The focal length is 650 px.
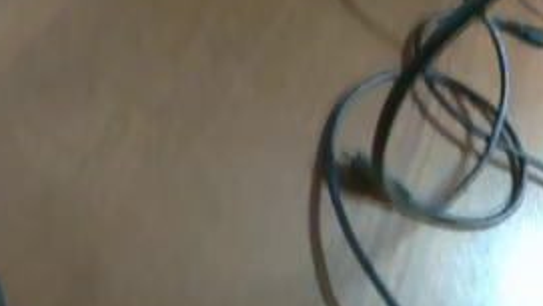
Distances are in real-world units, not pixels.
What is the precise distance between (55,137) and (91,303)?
0.341 ft

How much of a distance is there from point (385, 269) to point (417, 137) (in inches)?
4.24

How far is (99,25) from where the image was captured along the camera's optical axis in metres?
0.449

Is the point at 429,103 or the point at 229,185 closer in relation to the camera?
the point at 229,185

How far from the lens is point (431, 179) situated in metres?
0.436

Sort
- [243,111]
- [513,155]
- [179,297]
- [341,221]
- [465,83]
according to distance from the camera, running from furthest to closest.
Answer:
1. [465,83]
2. [513,155]
3. [243,111]
4. [341,221]
5. [179,297]

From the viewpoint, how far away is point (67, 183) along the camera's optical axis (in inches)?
14.91

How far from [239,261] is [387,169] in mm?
121

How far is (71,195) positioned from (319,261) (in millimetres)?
144

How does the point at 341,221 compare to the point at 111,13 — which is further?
the point at 111,13

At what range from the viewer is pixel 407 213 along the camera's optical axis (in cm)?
41.7

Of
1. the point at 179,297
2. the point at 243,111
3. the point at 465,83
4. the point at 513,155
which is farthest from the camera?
the point at 465,83

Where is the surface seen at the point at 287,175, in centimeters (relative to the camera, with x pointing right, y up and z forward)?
(1.1, -1.3, 41.3)

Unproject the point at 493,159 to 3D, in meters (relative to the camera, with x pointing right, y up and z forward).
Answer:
(0.161, -0.004, 0.460)

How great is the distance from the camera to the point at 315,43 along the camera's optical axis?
48.5 centimetres

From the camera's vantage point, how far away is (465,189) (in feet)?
1.438

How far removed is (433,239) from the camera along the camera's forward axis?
41.0 cm

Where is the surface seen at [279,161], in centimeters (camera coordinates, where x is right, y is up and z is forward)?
(0.6, -0.4, 41.8)

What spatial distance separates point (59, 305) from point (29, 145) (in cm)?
9.8

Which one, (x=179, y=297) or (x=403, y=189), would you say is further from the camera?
(x=403, y=189)

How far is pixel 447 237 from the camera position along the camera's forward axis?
0.413m

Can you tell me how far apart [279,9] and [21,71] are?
0.628 ft

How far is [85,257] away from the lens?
0.358 metres
